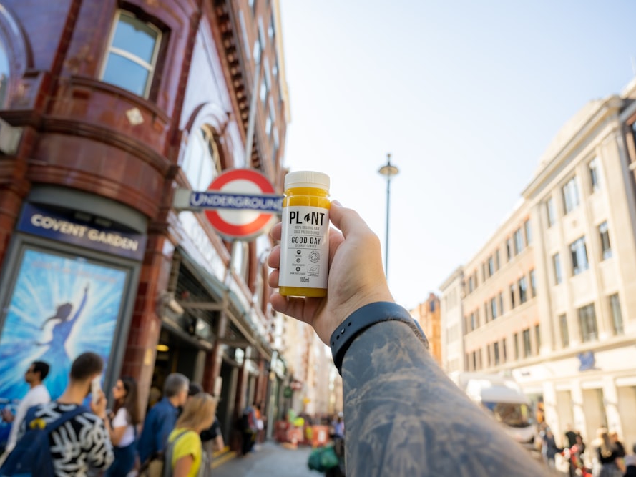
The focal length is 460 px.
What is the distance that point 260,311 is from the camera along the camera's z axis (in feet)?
72.8

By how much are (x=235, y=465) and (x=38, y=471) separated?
1201 centimetres

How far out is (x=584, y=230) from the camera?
23.3 m

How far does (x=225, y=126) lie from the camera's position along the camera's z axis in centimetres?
1316

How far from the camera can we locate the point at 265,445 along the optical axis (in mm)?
22158

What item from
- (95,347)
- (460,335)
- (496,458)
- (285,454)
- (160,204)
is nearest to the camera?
(496,458)

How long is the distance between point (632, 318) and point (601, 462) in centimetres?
1087

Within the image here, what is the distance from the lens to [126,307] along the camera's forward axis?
305 inches

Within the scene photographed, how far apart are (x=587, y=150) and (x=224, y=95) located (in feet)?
62.9

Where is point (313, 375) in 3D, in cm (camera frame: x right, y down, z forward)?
(-80, 2371, 7933)

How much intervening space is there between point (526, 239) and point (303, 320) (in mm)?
31921

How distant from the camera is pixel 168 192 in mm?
8657

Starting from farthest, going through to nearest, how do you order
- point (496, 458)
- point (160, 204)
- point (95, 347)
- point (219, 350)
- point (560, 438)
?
point (560, 438) → point (219, 350) → point (160, 204) → point (95, 347) → point (496, 458)

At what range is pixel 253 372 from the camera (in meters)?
21.6

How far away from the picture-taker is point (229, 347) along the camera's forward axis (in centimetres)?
1679

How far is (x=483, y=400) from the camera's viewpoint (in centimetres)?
1763

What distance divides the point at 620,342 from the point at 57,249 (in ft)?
70.8

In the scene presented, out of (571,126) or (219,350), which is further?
(571,126)

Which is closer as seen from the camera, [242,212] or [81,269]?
[81,269]

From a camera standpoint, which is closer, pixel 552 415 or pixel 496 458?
pixel 496 458

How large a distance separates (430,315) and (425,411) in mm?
65355

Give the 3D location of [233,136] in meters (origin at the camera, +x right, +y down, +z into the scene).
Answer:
(-2.66, -3.19, 14.25)

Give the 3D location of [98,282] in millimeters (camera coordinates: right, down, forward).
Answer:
(-3652, 737, 7473)
